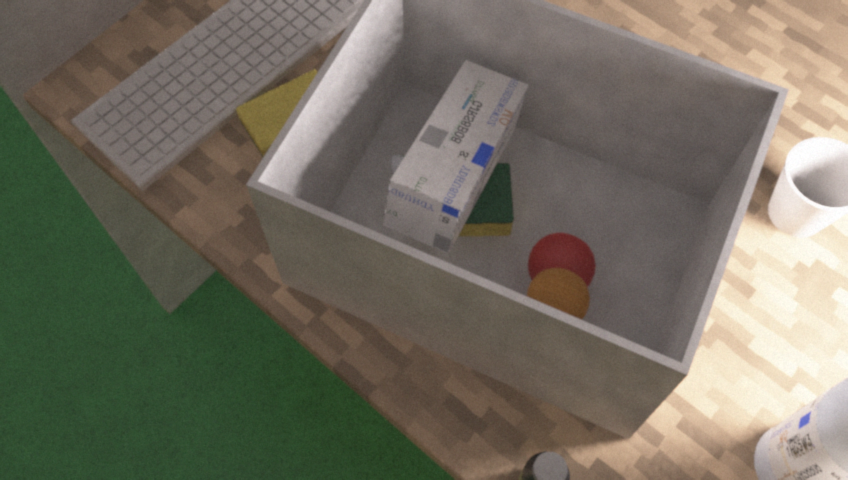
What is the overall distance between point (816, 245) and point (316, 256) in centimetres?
55.9

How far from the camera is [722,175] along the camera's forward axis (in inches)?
37.50

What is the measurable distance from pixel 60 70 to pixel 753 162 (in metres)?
0.812

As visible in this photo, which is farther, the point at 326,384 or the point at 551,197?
the point at 326,384

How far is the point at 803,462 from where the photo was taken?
77.7 centimetres

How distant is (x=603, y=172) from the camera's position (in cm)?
102.4

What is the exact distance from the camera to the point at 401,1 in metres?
0.940

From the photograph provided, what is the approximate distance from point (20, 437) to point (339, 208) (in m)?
0.974

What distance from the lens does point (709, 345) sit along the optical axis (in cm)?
93.6

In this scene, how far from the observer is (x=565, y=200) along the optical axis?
39.68 inches

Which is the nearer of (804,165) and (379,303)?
(379,303)

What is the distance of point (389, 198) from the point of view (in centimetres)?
85.4

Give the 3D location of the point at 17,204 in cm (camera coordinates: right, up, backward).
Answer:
(-83.9, 7.3, -182.7)

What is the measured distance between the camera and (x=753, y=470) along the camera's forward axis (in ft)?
2.888

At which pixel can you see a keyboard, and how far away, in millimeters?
[206, 81], 1061 millimeters

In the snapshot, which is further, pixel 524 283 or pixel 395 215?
pixel 524 283

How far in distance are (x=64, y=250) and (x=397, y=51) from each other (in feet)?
3.522

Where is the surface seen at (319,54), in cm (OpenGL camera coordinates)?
(-13.0, 23.1, -110.0)
